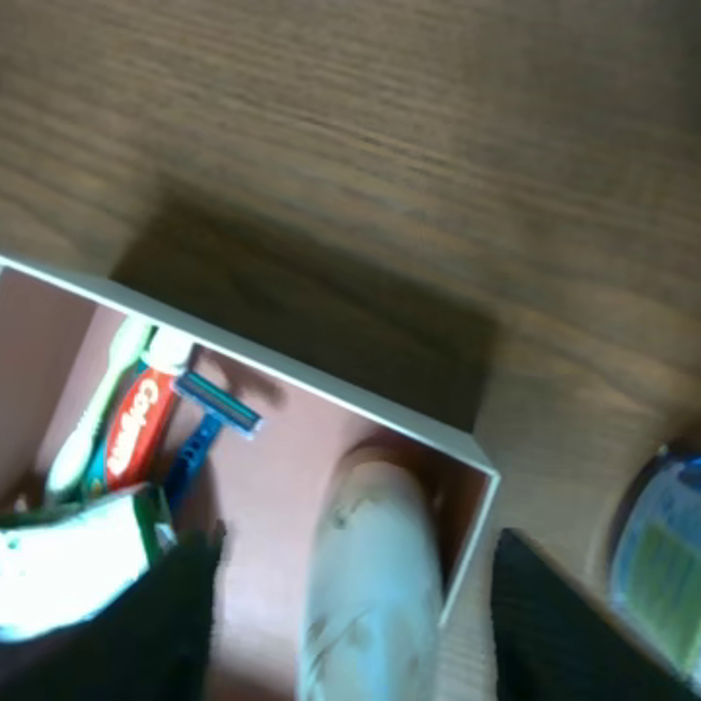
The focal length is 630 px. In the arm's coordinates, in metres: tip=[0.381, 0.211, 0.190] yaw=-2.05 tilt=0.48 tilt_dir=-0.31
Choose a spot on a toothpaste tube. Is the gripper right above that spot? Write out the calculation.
Toothpaste tube: at (119, 460)
Spot straight below the gripper: (392, 445)
Error right in the image: about -0.122 m
Error up in the image: about -0.007 m
Image right, in the arm's axes = (cos(yaw), sin(yaw)) = (cos(-2.05), sin(-2.05)) = (-0.461, -0.887)
Image up, in the arm's axes = (-sin(yaw), cos(yaw)) = (0.887, -0.461)
Move = error right * image right + error up * image up = -0.122 * (-0.461, -0.887) + (-0.007) * (0.887, -0.461) = (0.050, 0.111) m
New position = tip + move = (0.381, 0.211) + (0.050, 0.111) = (0.431, 0.322) m
Distance to move = sqrt(0.050^2 + 0.111^2) = 0.122 m
Lined up (within 0.02 m)? 0.122 >= 0.02, so no
